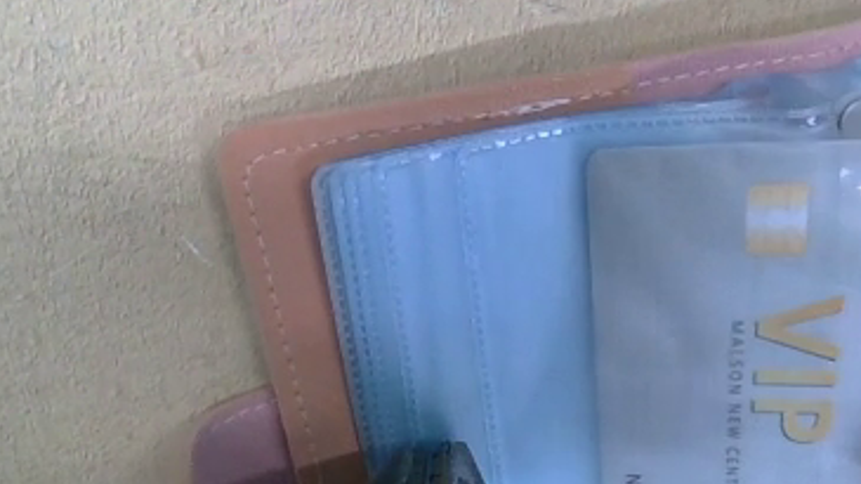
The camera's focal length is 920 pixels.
depth to the sleeved grey credit card located at (x=784, y=286)	135 mm.
the sleeved grey credit card located at (x=784, y=286) left or right of hand	Right.
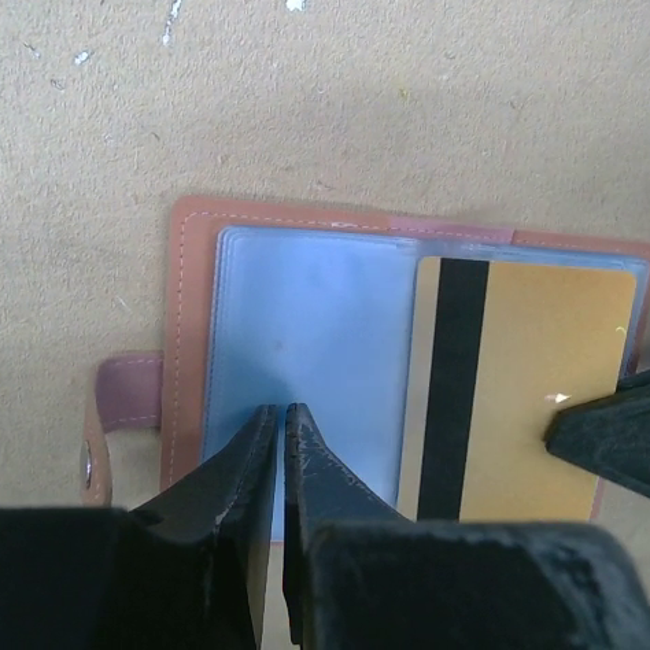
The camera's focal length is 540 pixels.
depth to the strap	144 mm.
the strap left or right of hand	Left.
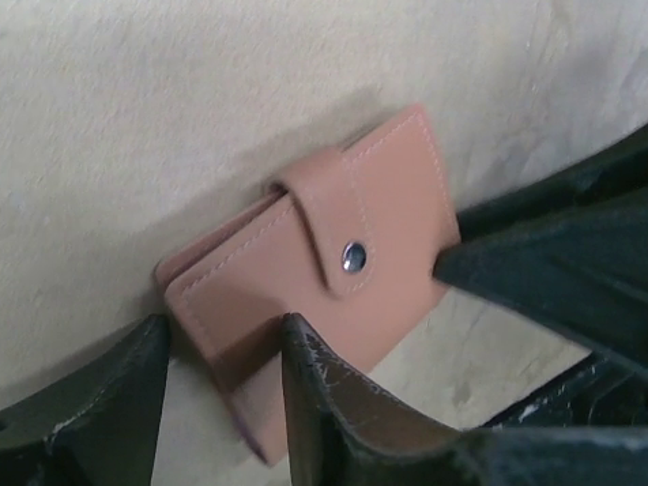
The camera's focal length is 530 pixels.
depth to the card holder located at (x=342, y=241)	155 mm.
the card holder left or right of hand	Right.
